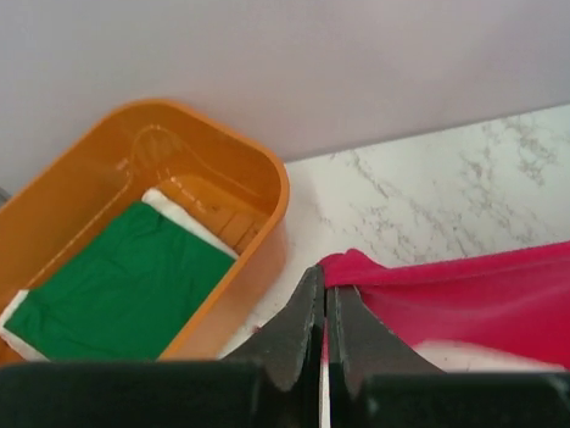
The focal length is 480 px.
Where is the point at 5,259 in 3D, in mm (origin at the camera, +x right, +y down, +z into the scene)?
(-325, 53, 586)

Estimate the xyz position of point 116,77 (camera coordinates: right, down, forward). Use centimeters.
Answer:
(-19.8, -16.1, 58.4)

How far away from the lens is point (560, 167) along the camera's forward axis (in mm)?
678

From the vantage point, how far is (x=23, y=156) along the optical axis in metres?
0.670

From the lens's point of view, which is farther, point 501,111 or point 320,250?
point 501,111

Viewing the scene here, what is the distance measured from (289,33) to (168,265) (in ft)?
1.054

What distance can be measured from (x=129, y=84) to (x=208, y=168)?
0.151 m

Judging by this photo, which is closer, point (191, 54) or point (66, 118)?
point (191, 54)

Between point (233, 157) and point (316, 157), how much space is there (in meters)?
0.175

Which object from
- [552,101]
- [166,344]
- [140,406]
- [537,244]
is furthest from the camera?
[552,101]

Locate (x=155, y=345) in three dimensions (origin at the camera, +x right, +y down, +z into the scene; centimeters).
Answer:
(-14.7, 15.0, 55.7)

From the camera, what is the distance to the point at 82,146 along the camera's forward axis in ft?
1.995

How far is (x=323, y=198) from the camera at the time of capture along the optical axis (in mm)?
707

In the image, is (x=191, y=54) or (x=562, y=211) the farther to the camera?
(x=562, y=211)

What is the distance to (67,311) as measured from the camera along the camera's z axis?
0.596 meters

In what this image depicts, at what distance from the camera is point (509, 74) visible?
2.182 feet

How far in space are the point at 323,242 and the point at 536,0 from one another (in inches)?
16.28

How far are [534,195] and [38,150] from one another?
690 mm

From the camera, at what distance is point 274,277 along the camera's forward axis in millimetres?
628

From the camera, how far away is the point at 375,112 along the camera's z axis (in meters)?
0.694

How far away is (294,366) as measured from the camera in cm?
7.5

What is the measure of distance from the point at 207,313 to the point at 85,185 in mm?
280

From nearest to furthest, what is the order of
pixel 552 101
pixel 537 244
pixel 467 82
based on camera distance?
pixel 537 244 < pixel 467 82 < pixel 552 101
